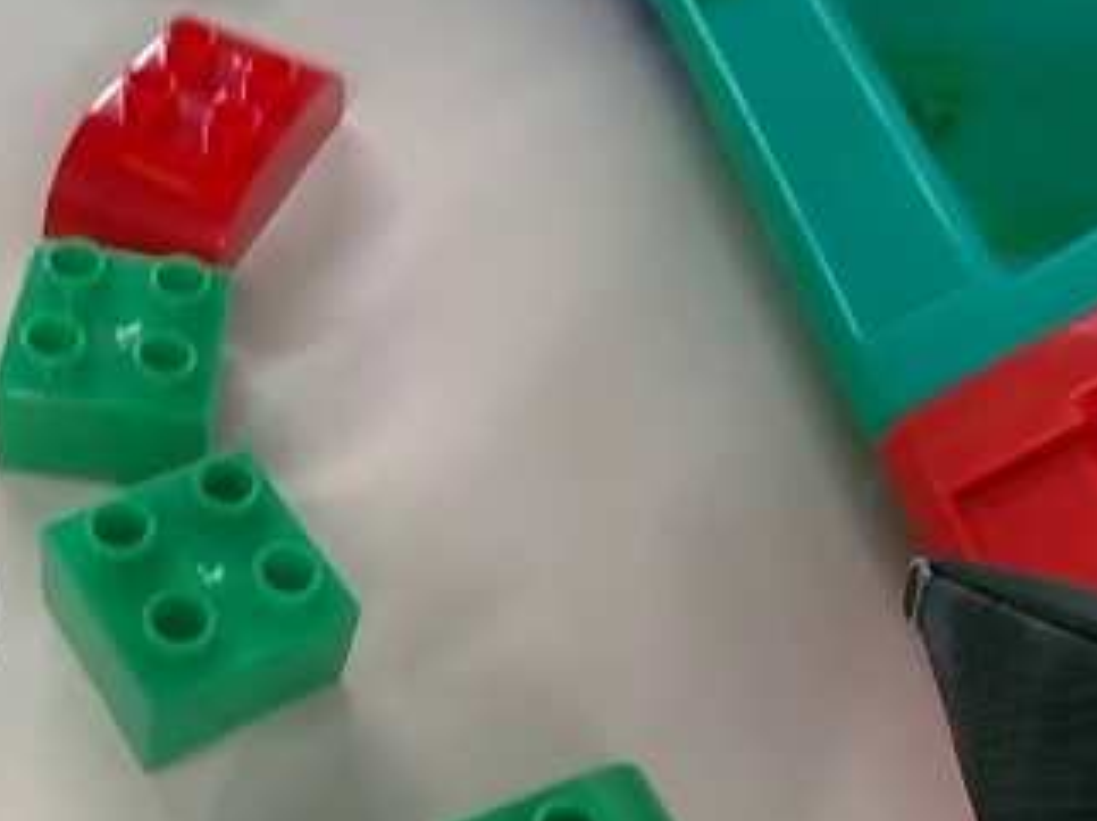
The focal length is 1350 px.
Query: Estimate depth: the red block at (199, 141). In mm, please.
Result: Roughly 221 mm.
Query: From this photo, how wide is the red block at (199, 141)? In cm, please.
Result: Just about 3.4 cm.
